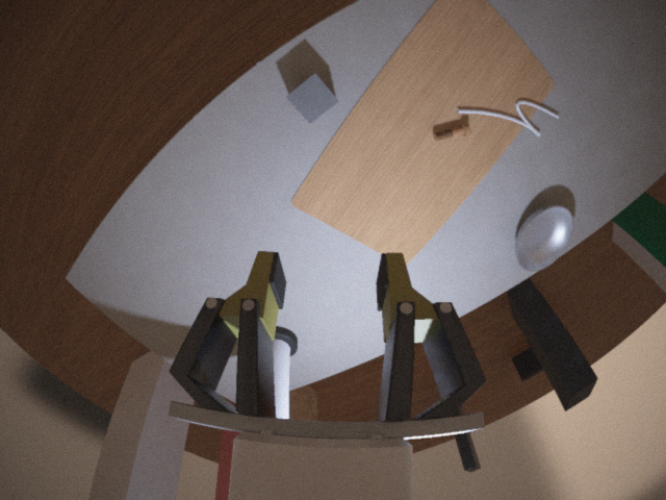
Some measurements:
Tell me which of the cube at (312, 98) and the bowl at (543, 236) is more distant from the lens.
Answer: The bowl.
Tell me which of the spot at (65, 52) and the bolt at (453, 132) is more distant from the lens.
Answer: The spot at (65, 52).
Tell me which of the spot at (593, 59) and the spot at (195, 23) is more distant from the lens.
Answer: The spot at (195, 23).
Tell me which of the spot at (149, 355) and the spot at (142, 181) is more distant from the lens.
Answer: The spot at (149, 355).
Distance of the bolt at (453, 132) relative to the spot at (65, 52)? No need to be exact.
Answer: Approx. 1659 millimeters.
